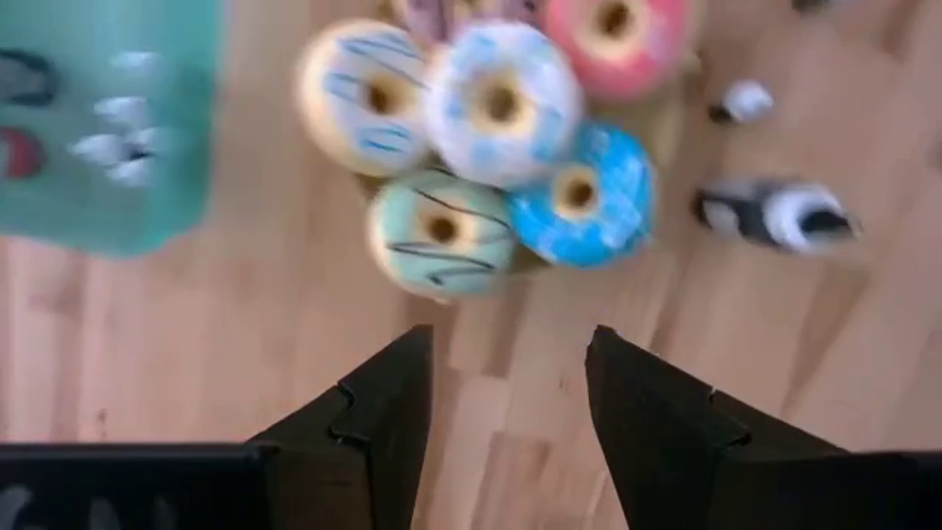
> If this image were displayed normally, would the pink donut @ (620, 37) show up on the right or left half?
right
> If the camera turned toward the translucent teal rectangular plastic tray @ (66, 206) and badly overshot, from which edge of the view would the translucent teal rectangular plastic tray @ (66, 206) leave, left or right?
right
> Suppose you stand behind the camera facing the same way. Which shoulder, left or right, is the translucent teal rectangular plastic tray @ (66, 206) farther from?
right
